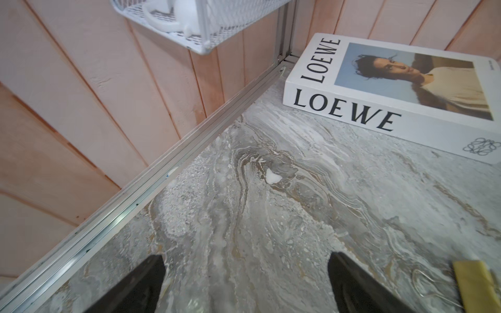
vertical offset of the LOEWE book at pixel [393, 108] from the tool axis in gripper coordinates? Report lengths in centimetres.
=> 4.4 cm up
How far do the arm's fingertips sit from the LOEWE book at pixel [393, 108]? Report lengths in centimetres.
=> Approximately 24.5 cm
